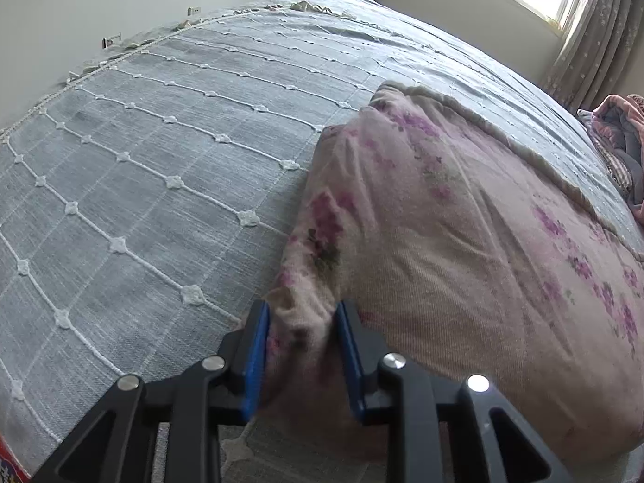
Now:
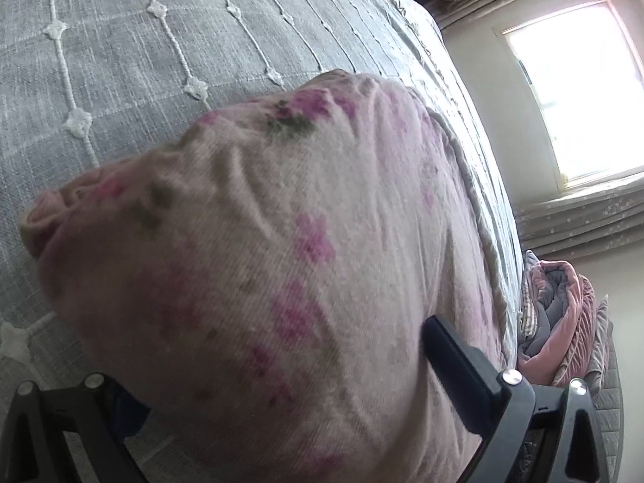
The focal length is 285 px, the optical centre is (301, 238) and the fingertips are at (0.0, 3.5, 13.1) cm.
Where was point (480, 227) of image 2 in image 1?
[514, 149]
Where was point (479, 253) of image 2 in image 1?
[527, 172]
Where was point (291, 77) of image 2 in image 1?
[301, 154]
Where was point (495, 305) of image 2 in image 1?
[571, 197]
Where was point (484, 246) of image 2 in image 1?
[528, 160]
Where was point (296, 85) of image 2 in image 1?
[308, 159]
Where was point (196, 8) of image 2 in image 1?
[197, 159]
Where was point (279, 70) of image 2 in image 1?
[289, 157]
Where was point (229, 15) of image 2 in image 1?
[223, 145]
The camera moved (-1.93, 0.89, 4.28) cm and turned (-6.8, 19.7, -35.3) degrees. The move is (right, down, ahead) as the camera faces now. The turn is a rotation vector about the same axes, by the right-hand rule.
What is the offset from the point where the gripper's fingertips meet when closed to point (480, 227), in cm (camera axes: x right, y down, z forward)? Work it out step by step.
Match in image 1: (514, 149)
Lens distortion: too large to triangulate
Estimated depth: about 24.7 cm
Right of the camera: about 18.1 cm
Down from the camera: about -1.1 cm
From the fingertips = (right, down, depth) - fingertips = (18.1, -1.1, 24.7) - (0.0, 3.5, 13.1) = (18.1, -4.6, 11.6) cm
Between the fingers? no
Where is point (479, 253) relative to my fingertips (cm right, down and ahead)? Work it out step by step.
Match in image 1: (527, 172)
Lens distortion: too large to triangulate
Estimated depth: about 23.3 cm
Right of the camera: about 17.0 cm
Down from the camera: about 1.4 cm
From the fingertips = (right, down, depth) - fingertips = (17.0, 1.4, 23.3) - (0.0, 3.5, 13.1) = (17.0, -2.1, 10.2) cm
Between the fingers? no
